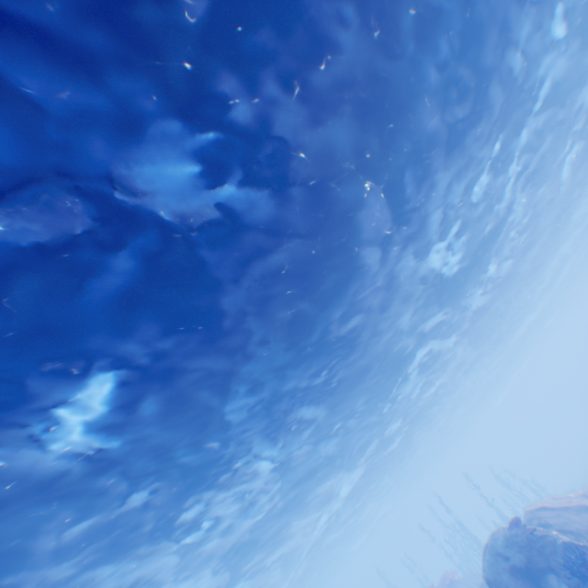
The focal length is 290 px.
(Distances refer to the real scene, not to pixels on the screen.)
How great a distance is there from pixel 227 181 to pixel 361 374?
1307 cm

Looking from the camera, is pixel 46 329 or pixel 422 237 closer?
pixel 46 329

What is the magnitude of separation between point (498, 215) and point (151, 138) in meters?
17.8

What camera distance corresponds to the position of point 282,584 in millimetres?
31766

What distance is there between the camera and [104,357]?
7.25 m

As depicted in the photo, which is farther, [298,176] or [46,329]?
[298,176]

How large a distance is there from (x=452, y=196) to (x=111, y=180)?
12653mm

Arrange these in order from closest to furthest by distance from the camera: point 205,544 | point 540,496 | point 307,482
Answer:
point 205,544, point 307,482, point 540,496

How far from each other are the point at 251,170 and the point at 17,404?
754 centimetres

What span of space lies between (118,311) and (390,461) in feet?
112

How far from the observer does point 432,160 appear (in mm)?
10688

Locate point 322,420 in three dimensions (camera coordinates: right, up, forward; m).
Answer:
(1.57, -7.07, 16.45)

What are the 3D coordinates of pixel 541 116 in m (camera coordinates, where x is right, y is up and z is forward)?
(11.47, 8.24, 13.62)

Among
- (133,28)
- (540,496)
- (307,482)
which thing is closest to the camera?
(133,28)

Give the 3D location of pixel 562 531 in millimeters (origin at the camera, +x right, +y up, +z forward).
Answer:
(9348, -8261, 10227)

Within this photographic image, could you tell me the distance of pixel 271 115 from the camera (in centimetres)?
666

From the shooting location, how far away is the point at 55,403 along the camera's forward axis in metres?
7.12

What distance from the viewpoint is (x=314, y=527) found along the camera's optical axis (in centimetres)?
2748

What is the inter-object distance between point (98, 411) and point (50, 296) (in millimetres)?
3694

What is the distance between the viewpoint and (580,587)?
853 centimetres

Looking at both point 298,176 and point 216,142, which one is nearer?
point 216,142

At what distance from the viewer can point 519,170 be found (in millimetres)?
15086

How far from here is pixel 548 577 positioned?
959 centimetres
